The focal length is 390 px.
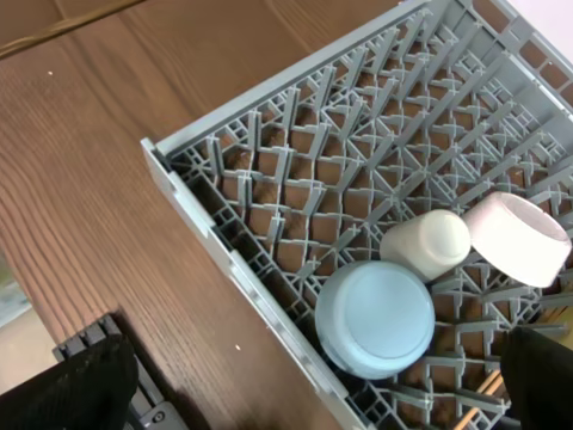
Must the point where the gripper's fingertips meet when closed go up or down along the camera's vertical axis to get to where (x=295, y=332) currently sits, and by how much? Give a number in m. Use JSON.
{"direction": "down", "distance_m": 0.070}

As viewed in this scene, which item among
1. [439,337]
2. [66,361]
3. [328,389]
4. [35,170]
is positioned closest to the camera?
[66,361]

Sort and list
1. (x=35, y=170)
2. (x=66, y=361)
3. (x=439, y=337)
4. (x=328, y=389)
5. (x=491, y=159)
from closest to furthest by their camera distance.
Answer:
(x=66, y=361)
(x=328, y=389)
(x=439, y=337)
(x=35, y=170)
(x=491, y=159)

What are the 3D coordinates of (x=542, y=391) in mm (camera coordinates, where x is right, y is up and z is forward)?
(44, -30, 62)

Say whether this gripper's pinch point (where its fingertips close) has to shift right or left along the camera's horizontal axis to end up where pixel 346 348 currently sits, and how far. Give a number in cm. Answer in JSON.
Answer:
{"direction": "right", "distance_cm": 4.8}

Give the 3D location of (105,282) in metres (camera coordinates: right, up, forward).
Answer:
(-0.196, -0.074, 0.436)

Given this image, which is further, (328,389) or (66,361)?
(328,389)

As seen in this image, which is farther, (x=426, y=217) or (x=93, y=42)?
(x=93, y=42)

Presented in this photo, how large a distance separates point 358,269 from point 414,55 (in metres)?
0.356

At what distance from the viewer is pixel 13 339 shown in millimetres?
897

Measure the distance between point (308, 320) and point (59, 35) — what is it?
491 mm

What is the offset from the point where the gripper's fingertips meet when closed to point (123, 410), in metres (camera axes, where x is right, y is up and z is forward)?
(-0.045, -0.013, -0.001)

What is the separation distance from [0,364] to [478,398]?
966 millimetres

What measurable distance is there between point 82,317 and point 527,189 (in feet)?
1.856

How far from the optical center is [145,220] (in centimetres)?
46.1

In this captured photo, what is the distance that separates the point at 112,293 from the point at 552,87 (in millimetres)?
607

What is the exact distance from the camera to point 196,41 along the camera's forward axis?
54.5 centimetres

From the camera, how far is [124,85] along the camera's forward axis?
51.4 cm

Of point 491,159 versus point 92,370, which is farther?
point 491,159

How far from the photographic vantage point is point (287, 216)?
18.32 inches

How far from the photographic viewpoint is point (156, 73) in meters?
0.523

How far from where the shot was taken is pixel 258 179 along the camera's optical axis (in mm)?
476

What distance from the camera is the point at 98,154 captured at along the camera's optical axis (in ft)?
1.580

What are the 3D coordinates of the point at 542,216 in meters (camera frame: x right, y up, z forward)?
(0.283, -0.002, 0.407)

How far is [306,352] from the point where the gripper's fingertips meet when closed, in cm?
26.1

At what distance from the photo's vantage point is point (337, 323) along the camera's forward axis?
34.5cm

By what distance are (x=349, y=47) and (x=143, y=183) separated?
1.064 ft
